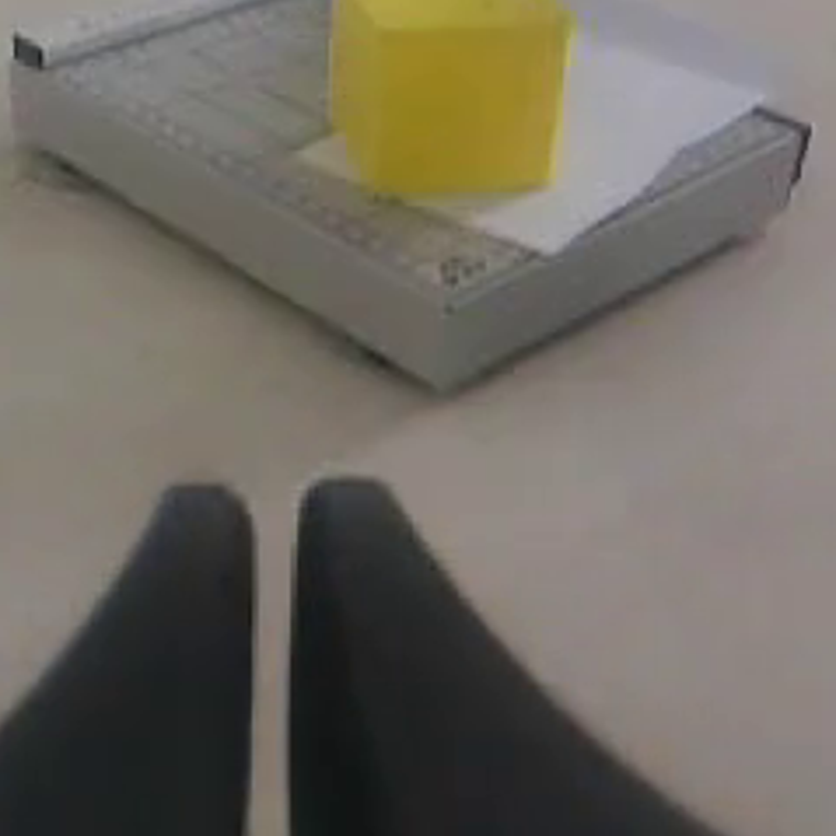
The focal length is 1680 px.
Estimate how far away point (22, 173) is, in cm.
61.8
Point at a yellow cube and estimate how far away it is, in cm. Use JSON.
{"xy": [449, 43], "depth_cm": 51.0}
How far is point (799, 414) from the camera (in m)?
0.504
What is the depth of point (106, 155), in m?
0.588
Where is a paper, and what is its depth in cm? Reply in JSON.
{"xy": [652, 82], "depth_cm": 61.1}
